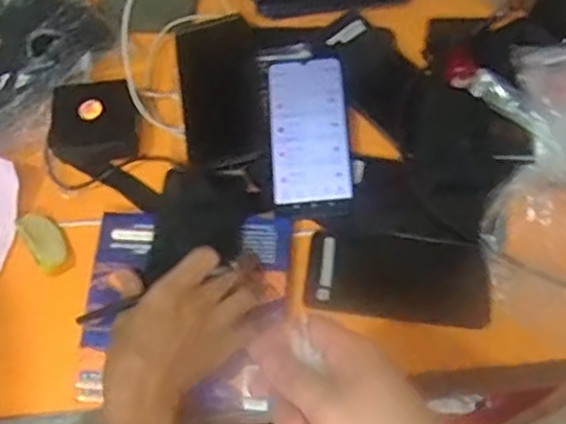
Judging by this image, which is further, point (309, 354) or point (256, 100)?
point (256, 100)

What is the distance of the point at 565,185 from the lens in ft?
2.17

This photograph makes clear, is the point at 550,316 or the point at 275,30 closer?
the point at 550,316

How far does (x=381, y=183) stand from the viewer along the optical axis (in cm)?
65.8

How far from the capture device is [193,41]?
0.69m

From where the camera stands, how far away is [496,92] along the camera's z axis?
0.65 metres

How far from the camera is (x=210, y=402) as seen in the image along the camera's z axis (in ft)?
2.00

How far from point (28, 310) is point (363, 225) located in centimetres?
31.9

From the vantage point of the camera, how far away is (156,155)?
2.288ft

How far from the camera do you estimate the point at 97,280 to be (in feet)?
2.10

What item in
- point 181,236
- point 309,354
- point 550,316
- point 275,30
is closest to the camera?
point 309,354

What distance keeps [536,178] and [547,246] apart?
0.208 ft

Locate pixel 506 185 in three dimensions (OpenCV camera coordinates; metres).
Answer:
(0.206, -0.025, 0.638)

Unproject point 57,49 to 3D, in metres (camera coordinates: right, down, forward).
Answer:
(-0.222, -0.160, 0.702)

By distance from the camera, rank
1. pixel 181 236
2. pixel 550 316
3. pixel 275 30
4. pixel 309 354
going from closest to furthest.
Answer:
pixel 309 354 < pixel 550 316 < pixel 181 236 < pixel 275 30

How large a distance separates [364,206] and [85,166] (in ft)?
0.91

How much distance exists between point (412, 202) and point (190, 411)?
0.28 m

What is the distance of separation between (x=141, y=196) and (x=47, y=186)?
0.09 meters

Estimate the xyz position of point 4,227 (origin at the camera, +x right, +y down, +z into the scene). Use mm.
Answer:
(-262, 14, 673)

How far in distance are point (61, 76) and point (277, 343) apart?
1.306ft

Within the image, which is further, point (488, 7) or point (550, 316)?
point (488, 7)

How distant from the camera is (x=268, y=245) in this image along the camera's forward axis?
639 mm

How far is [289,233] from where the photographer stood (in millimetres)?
649
